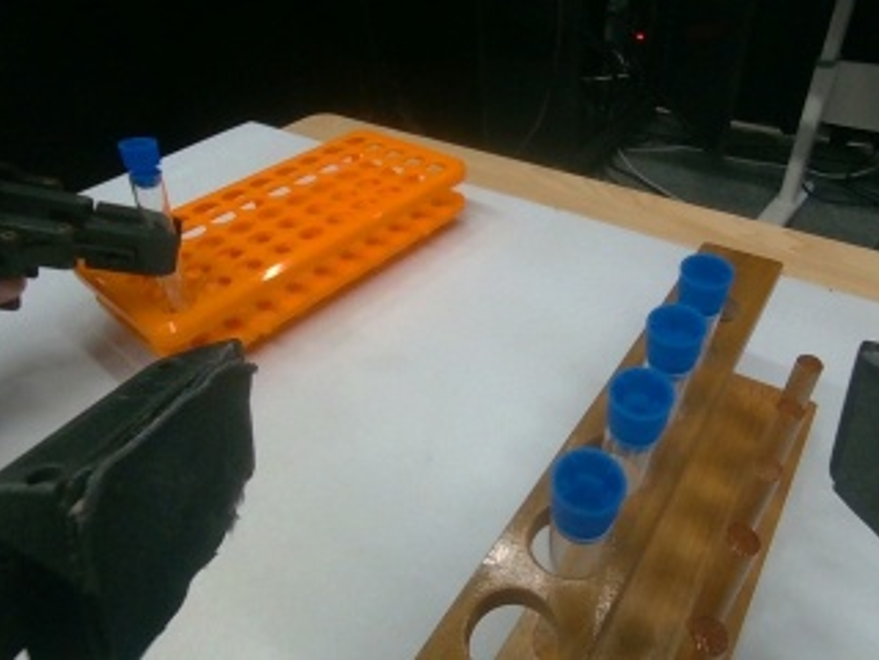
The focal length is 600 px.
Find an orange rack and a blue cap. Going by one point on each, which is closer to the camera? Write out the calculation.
Orange rack: pixel (303, 226), depth ≈ 38.0 cm
Blue cap: pixel (589, 485), depth ≈ 13.2 cm
Comparison: 13.2 < 38.0
Closer: blue cap
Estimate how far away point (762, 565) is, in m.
0.222
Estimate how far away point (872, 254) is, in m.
0.435
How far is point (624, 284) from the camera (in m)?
0.393
